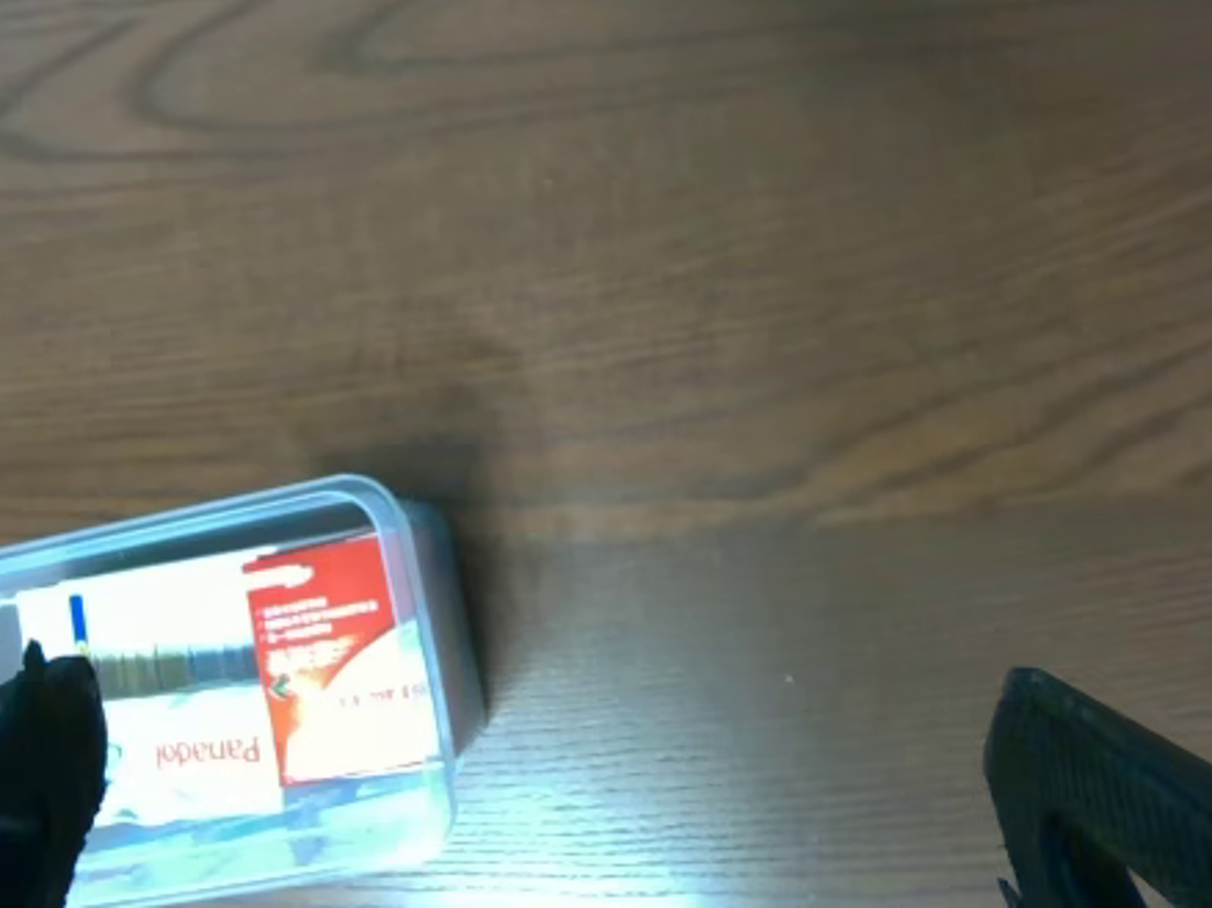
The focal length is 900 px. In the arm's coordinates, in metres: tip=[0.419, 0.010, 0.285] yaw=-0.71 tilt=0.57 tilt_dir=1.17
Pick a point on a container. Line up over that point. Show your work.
Container: at (260, 616)
Spot straight below the gripper: (676, 563)
Offset right in the image ≈ -0.156 m
Offset up in the image ≈ -0.019 m
Image right, in the arm's axes = (cos(yaw), sin(yaw)) = (cos(-0.71), sin(-0.71)) = (0.758, -0.652)
Image up, in the arm's axes = (-sin(yaw), cos(yaw)) = (0.652, 0.758)
Move = offset right × image right + offset up × image up = -0.156 × (0.758, -0.652) + (-0.019) × (0.652, 0.758) = (-0.131, 0.087) m
Goal = tip + move = (0.419, 0.010) + (-0.131, 0.087) = (0.288, 0.097) m
Distance to move = √((-0.131)² + 0.087²) = 0.157 m
Lined up to begin with (within 0.02 m)? 0.157 ≥ 0.02, so no
